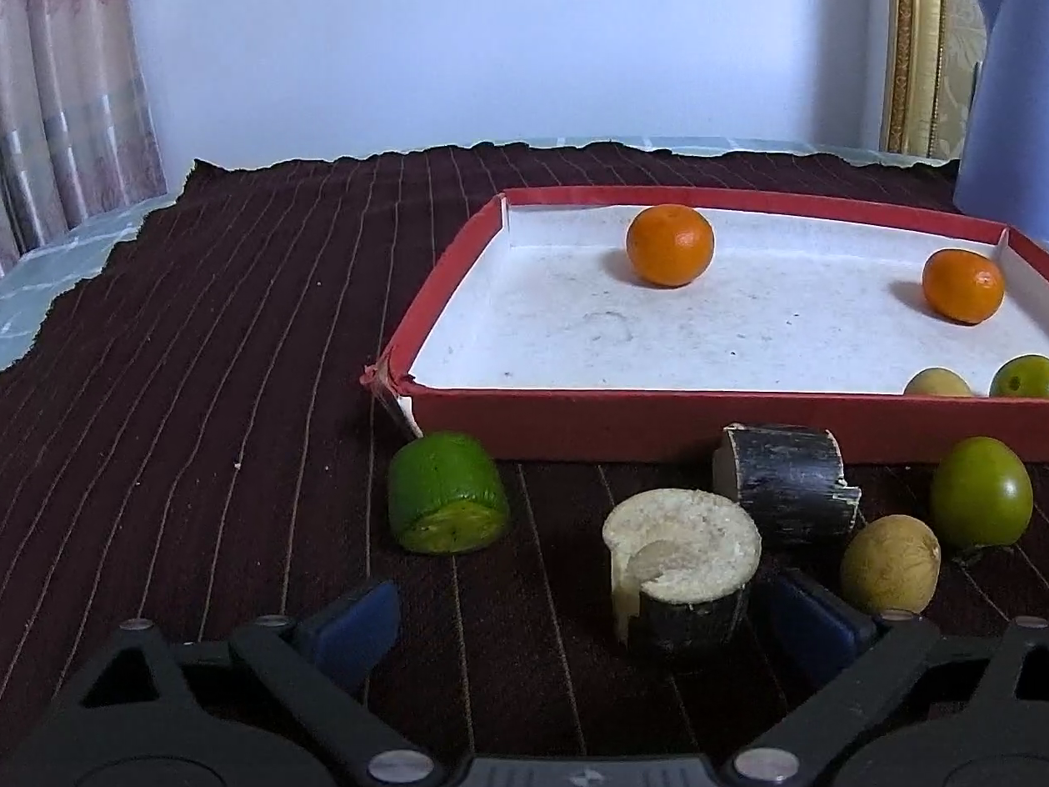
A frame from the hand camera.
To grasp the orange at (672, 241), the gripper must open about 4.3 centimetres.
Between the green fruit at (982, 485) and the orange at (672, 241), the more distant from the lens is the orange.
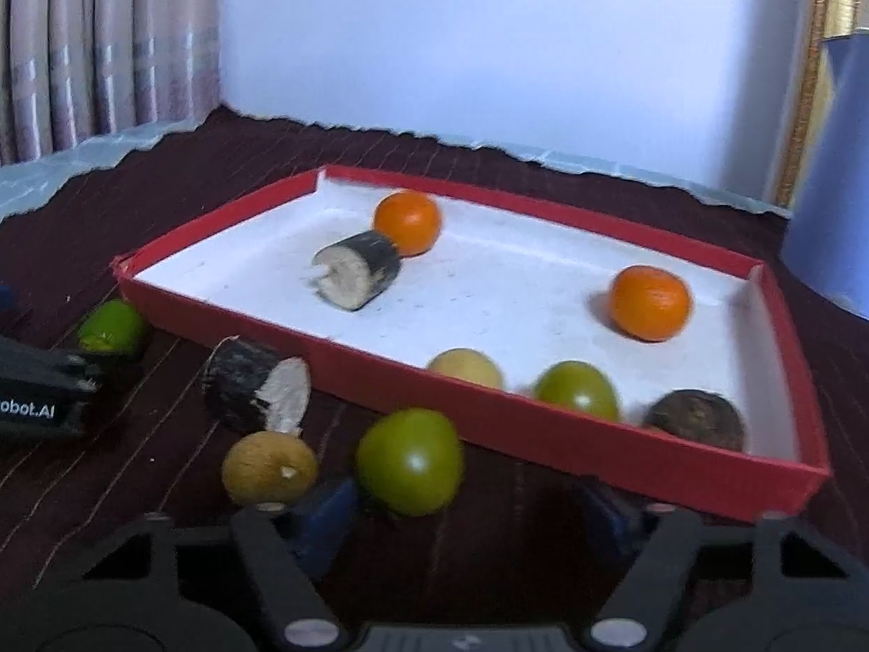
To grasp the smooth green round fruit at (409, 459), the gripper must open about 3.3 centimetres.
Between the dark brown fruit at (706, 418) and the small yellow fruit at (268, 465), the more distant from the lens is the dark brown fruit.
